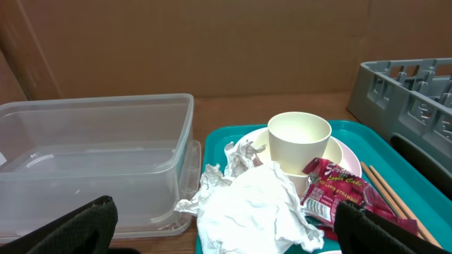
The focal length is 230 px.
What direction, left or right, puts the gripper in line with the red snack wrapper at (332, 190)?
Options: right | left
right
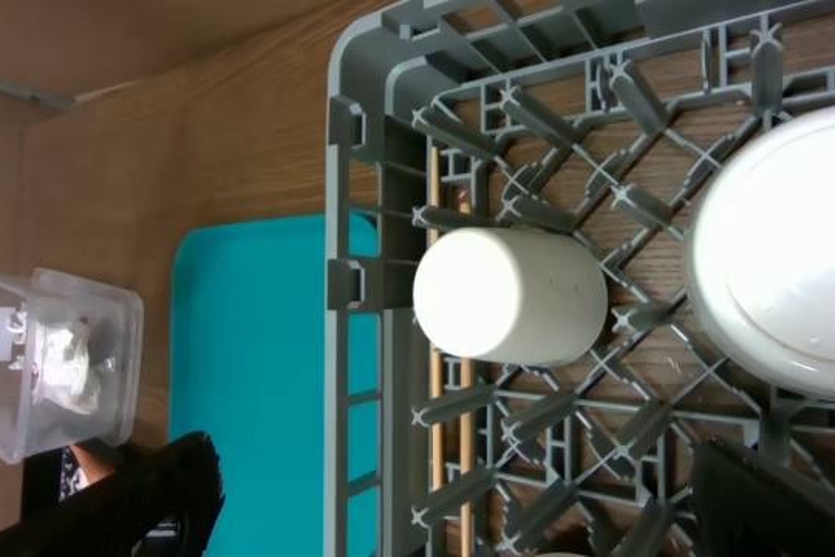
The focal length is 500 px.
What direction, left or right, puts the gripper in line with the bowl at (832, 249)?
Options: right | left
right
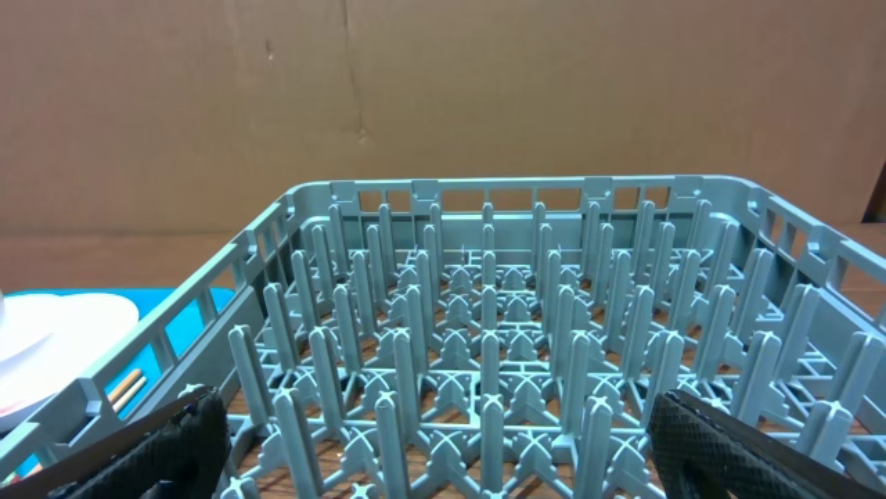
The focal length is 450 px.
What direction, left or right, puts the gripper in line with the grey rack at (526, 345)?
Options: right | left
right
